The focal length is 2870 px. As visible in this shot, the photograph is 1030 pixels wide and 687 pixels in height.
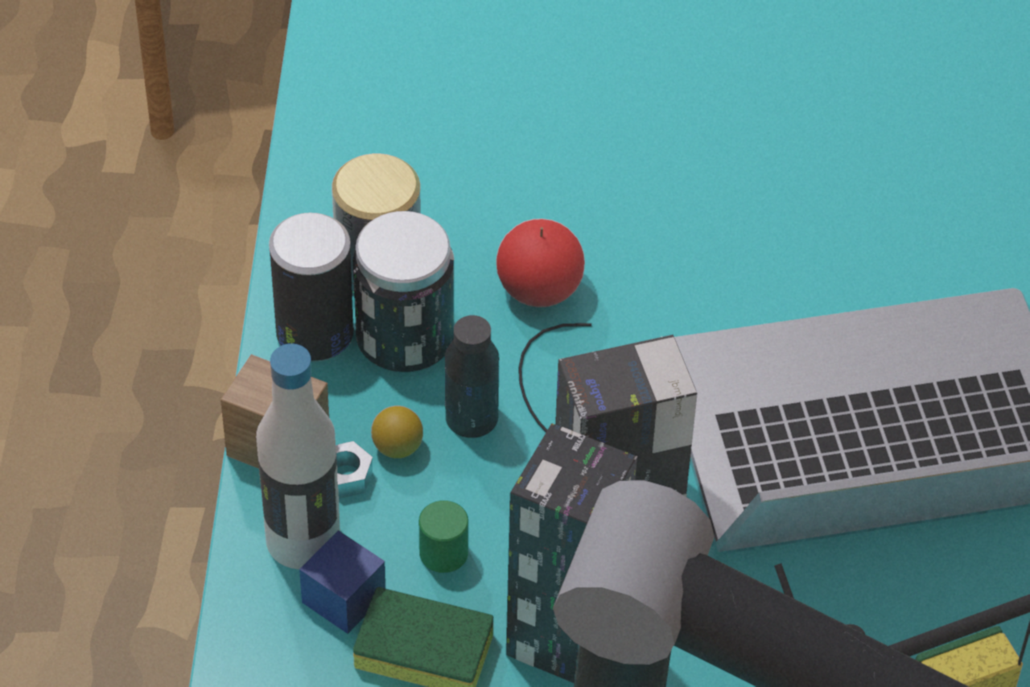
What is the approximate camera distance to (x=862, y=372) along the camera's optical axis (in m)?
2.404

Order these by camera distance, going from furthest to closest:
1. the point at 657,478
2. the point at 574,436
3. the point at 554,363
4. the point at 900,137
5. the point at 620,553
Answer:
the point at 900,137
the point at 554,363
the point at 657,478
the point at 574,436
the point at 620,553

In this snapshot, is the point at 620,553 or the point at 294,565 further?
the point at 294,565

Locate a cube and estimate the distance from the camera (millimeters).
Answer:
[341, 581], 2222 millimeters

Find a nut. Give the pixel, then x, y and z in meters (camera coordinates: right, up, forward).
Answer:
[357,461], at (-0.128, -0.096, 2.338)

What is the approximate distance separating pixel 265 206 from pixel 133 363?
70.3cm

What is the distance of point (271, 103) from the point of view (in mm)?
3432

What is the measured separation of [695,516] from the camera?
1.609m

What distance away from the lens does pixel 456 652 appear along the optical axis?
220.7cm

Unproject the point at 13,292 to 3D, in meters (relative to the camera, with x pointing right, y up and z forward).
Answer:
(-0.566, 0.058, 3.243)

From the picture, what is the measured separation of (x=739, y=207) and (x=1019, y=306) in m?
0.262

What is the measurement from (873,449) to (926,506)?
4.45 inches

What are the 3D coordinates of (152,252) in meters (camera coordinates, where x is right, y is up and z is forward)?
(-0.414, 0.103, 3.283)

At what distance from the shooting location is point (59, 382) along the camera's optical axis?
3164 mm

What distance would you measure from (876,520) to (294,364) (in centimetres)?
49.1

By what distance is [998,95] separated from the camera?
2.623 meters

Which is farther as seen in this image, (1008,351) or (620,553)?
(1008,351)

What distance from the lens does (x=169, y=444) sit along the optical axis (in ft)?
10.214

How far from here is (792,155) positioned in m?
2.573
